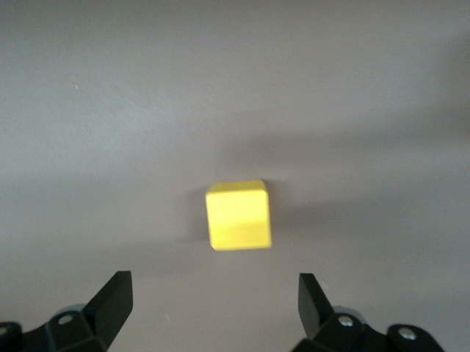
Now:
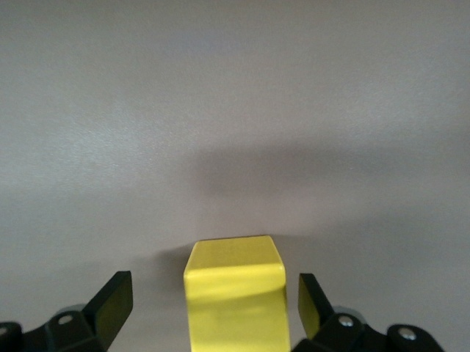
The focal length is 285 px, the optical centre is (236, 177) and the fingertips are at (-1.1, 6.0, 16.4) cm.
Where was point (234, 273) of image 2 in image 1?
[236, 194]
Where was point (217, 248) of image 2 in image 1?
[227, 184]
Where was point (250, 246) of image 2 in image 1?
[248, 183]
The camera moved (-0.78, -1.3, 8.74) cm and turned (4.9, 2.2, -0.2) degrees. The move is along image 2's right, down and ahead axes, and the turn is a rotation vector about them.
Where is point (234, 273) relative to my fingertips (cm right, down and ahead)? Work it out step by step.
Same point in image 1: (236, 194)
Lens distortion: small
Corrected for the turn = (236, 194) rotated by (-4.9, -2.2, 0.2) degrees = (225, 219)
Parallax in y = 219 - 273 = -54 px
Pixels from centre = 219 - 177 = 42 px
Depth = (focal length * move down - pixels from centre * move ahead) / parallax = (285 * (-1.3) - 42 * 8.74) / (-54) = (-370.5 - 367.08) / (-54) = -737.58 / (-54) = 13.7 cm
Right of the camera = (x - centre x) * depth / focal length = (234 - 236) * 13.7 / 285 = -0.1 cm
Down from the camera = (y - centre y) * depth / focal length = (273 - 177) * 13.7 / 285 = 4.6 cm
From the fingertips = (right, down, depth) - fingertips = (-0.1, 4.6, 13.7) - (-1.1, 6.0, 16.4) = (1.0, -1.4, -2.7) cm
Between the fingers? maybe
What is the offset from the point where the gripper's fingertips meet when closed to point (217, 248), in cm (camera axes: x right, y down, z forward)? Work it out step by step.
Same point in image 1: (227, 184)
Lens distortion: small
Corrected for the turn = (227, 184) rotated by (-4.9, -2.2, 0.2) degrees = (216, 208)
Parallax in y = 208 - 248 = -40 px
Pixels from centre = 208 - 177 = 31 px
Depth = (focal length * move down - pixels from centre * move ahead) / parallax = (285 * (-1.3) - 31 * 8.74) / (-40) = (-370.5 - 270.94) / (-40) = -641.44 / (-40) = 16.0 cm
Right of the camera = (x - centre x) * depth / focal length = (217 - 236) * 16.0 / 285 = -1.1 cm
Down from the camera = (y - centre y) * depth / focal length = (248 - 177) * 16.0 / 285 = 4.0 cm
From the fingertips = (right, down, depth) - fingertips = (-1.1, 4.0, 16.0) - (-1.1, 6.0, 16.4) = (0.0, -2.0, -0.4) cm
Between the fingers? no
